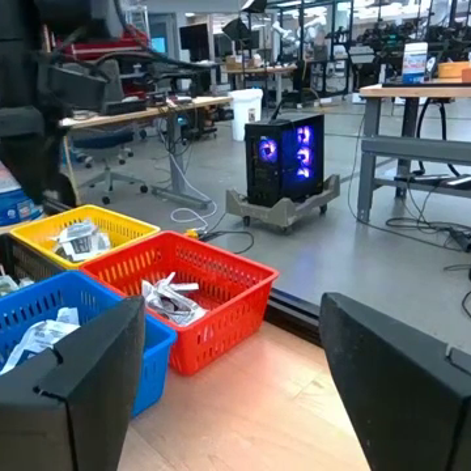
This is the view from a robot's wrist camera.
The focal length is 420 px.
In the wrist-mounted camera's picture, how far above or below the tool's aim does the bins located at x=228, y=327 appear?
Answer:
0.128 m down
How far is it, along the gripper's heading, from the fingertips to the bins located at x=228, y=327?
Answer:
Around 0.194 m
